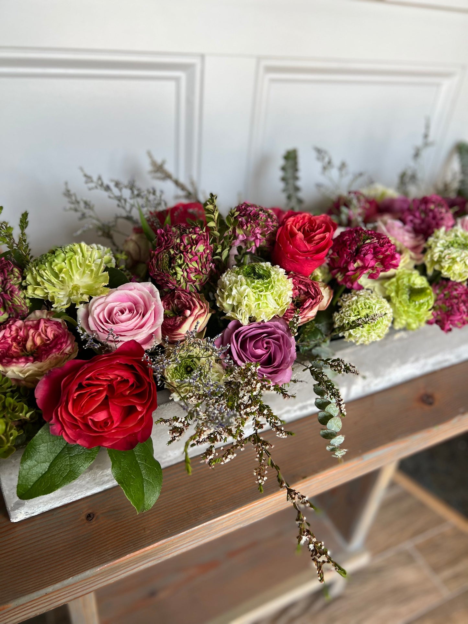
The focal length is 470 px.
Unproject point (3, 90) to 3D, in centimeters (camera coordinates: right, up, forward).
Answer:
(-35, 33, 70)

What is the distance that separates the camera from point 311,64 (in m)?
0.91

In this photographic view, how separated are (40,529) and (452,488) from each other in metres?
1.44

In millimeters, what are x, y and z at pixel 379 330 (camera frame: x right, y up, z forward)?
(208, -27, 666)

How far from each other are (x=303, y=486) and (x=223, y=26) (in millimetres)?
758

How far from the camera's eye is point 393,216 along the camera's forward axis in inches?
37.6

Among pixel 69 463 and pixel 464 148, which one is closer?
pixel 69 463

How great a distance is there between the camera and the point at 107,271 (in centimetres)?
61

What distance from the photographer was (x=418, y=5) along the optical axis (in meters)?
0.94

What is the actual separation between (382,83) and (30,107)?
2.40 ft

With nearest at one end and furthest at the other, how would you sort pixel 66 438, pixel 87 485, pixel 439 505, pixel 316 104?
1. pixel 66 438
2. pixel 87 485
3. pixel 316 104
4. pixel 439 505

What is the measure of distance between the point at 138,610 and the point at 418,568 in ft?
2.60

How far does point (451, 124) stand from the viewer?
1.18 metres

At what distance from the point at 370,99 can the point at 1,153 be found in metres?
0.76

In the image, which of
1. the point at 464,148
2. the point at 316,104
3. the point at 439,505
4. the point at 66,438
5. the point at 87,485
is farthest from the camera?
the point at 439,505

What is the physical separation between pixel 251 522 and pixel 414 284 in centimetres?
43

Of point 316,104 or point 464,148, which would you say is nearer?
point 316,104

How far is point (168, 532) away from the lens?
1.90 ft

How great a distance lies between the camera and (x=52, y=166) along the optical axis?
0.79 meters

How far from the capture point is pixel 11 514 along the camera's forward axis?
22.0 inches

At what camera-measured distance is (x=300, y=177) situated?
105 centimetres

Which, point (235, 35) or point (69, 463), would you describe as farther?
point (235, 35)

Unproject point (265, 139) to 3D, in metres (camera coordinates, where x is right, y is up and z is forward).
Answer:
(0.06, 0.35, 0.96)
